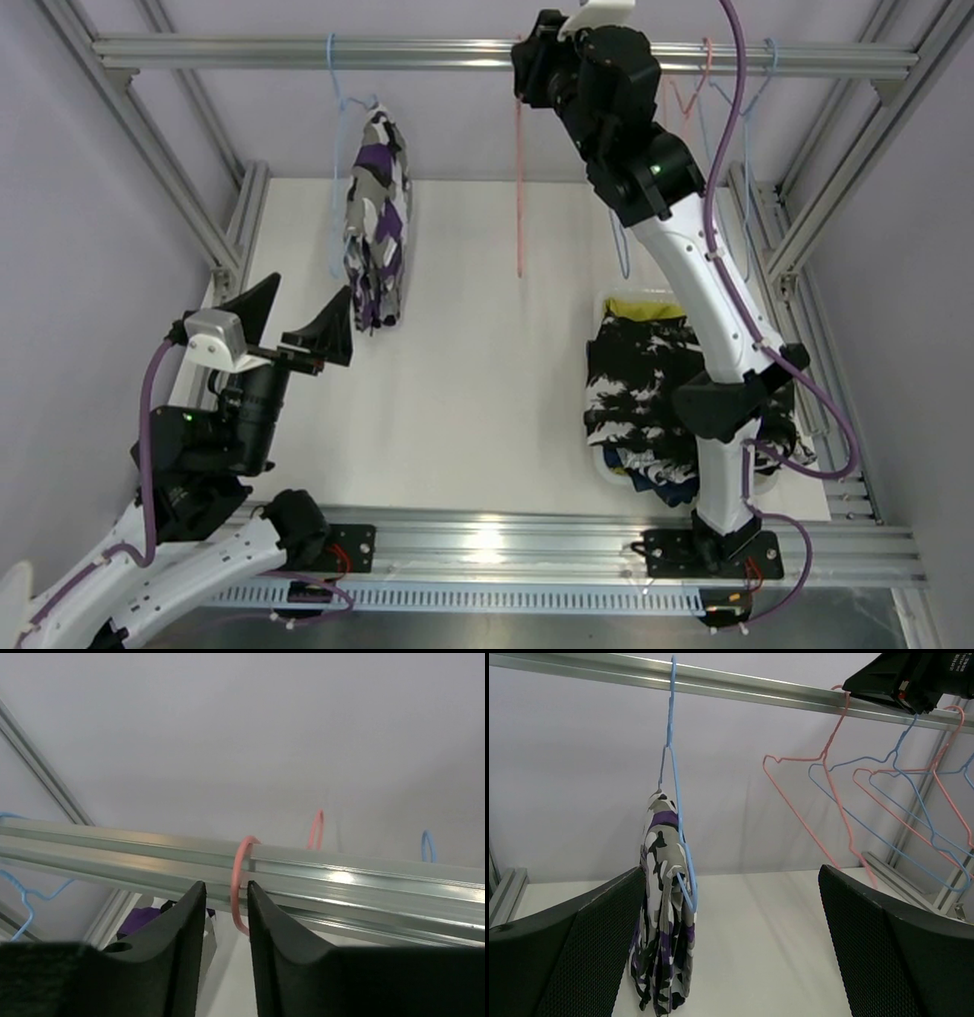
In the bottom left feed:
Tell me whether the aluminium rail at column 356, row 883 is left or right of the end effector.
Right.
